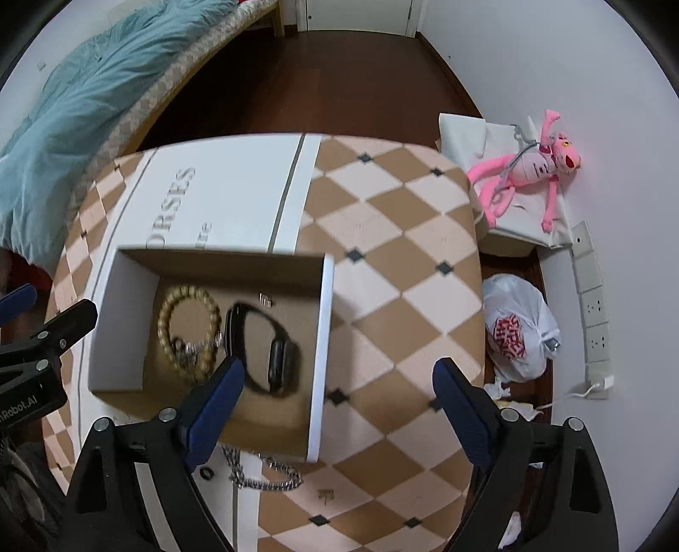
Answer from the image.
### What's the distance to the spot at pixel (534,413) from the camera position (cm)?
48 cm

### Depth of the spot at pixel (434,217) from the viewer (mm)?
244 mm

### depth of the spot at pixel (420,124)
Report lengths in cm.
91 cm

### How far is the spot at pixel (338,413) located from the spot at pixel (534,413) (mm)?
628 mm

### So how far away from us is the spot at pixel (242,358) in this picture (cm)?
20 cm

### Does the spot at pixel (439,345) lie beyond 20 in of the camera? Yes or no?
no

